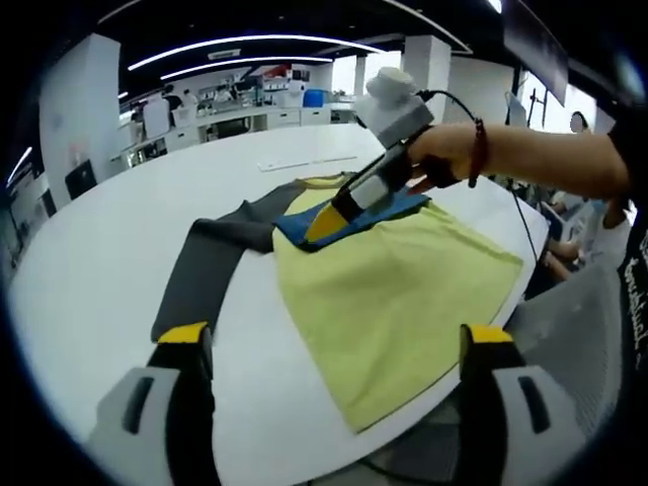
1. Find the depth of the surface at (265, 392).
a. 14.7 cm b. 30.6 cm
a. 14.7 cm
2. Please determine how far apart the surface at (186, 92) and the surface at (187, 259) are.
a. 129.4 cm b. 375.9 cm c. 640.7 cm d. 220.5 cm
c. 640.7 cm
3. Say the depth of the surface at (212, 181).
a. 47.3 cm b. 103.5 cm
a. 47.3 cm
